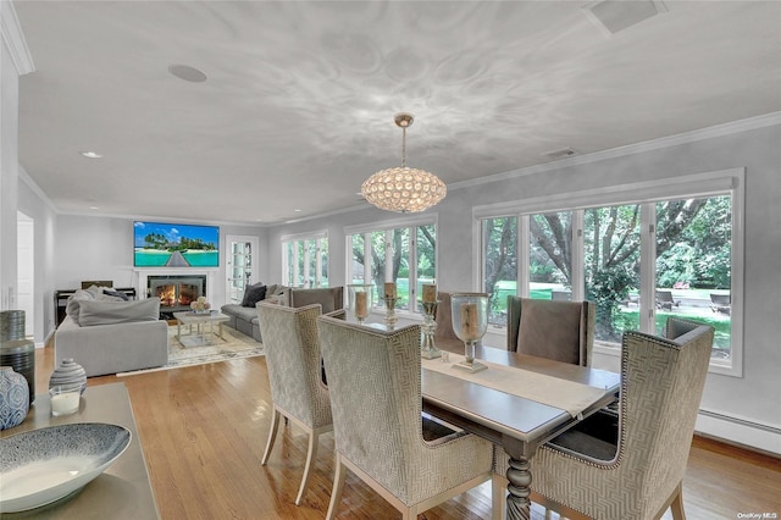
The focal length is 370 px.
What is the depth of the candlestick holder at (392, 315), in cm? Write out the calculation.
Endpoints: (391, 296), (391, 329)
True size ≈ 23.2 cm
Apparent size = 329 - 296 = 33 px
Distance = focal length · true size / apparent size = 370 · 23.2 / 33 = 260.1 cm
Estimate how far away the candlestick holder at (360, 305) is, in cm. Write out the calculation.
Endpoints: (360, 283), (360, 322)
True size ≈ 25.8 cm
Apparent size = 322 - 283 = 39 px
Distance = focal length · true size / apparent size = 370 · 25.8 / 39 = 244.8 cm
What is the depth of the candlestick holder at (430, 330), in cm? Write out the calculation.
Endpoints: (427, 302), (431, 359)
True size ≈ 35.1 cm
Apparent size = √((431 - 427)² + (359 - 302)²) = 57 px
Distance = focal length · true size / apparent size = 370 · 35.1 / 57 = 227.8 cm
